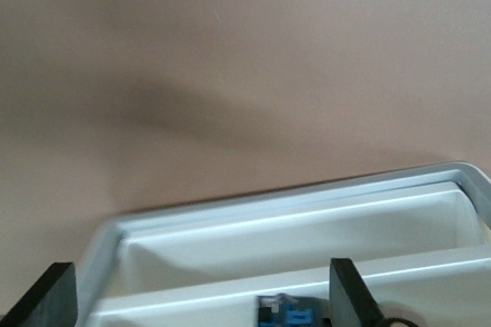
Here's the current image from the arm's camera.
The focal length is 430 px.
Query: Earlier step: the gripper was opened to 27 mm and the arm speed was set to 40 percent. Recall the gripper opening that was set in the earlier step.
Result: The gripper was opened to 27 mm.
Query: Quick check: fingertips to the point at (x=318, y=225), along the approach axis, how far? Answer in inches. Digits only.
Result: 6.0
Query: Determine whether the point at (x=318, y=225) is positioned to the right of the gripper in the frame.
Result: Yes
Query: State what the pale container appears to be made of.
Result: Smooth, hard plastic, it seems.
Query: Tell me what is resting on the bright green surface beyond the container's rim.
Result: The surface beyond the rim is brownish-tan, not bright green, and nothing is resting on it.
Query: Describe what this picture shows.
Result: Two dark gripper fingers are over a pale, divided tray-like container with a grey rim, with a small blue and black object between them and a plain brownish surface beyond.
